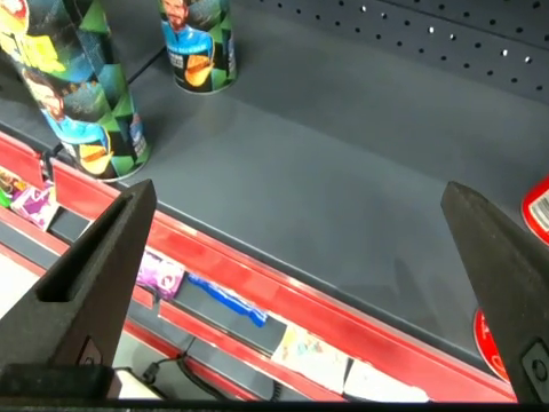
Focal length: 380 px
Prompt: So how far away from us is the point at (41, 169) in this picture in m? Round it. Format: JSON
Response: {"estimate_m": 0.35}

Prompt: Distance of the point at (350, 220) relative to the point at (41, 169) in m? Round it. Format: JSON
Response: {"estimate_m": 0.28}

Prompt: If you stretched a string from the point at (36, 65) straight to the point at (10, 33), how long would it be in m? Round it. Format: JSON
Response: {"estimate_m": 0.02}

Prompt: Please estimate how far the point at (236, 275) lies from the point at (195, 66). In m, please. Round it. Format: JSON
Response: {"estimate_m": 0.20}

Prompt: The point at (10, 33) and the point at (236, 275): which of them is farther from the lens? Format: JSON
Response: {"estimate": "point at (236, 275)"}

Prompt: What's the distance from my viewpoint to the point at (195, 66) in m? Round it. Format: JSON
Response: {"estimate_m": 0.35}

